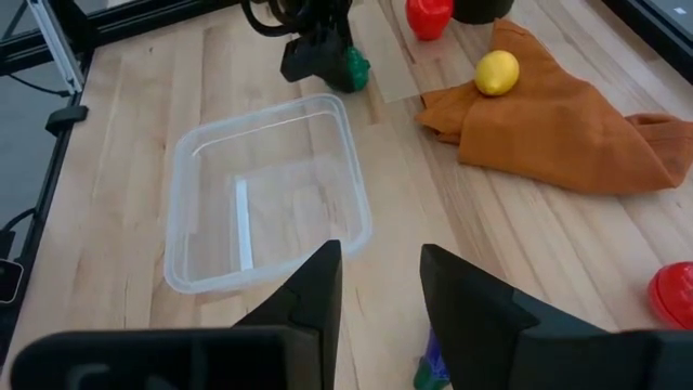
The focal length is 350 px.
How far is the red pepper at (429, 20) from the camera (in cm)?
41.8
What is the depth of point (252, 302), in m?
0.32
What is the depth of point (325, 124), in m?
0.37
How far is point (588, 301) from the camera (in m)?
0.27
